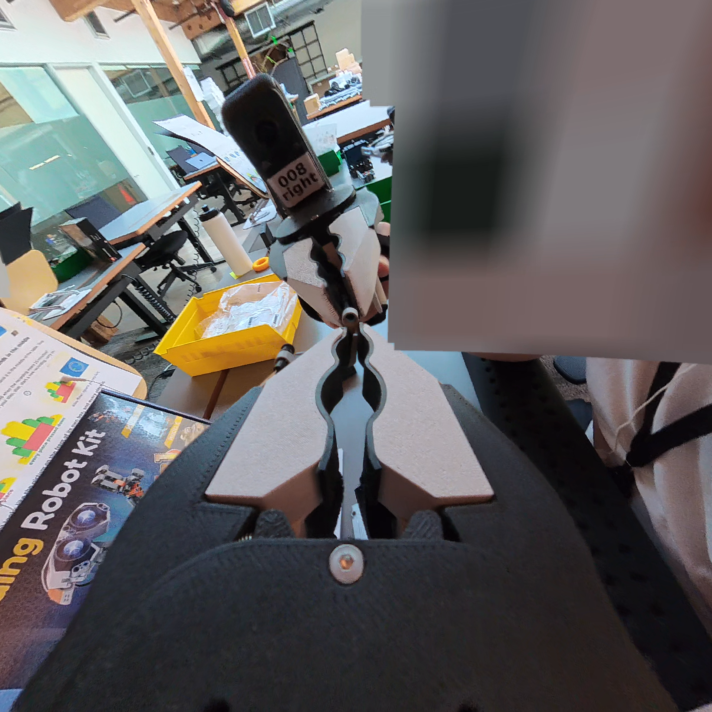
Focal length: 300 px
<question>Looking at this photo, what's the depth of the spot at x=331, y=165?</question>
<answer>Approximately 152.6 centimetres.</answer>
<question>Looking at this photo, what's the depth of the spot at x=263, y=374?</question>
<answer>Approximately 64.1 centimetres.</answer>
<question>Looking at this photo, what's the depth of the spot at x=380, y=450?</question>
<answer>Approximately 7.4 centimetres.</answer>
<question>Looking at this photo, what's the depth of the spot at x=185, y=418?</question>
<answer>Approximately 41.3 centimetres.</answer>
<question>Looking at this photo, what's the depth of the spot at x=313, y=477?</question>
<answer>Approximately 6.9 centimetres.</answer>
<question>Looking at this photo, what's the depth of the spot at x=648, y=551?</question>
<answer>Approximately 26.7 centimetres.</answer>
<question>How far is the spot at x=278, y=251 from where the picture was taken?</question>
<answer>The camera is 22.8 centimetres from the spot at x=278, y=251.</answer>
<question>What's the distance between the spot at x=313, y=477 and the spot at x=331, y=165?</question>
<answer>Roughly 177.0 centimetres.</answer>
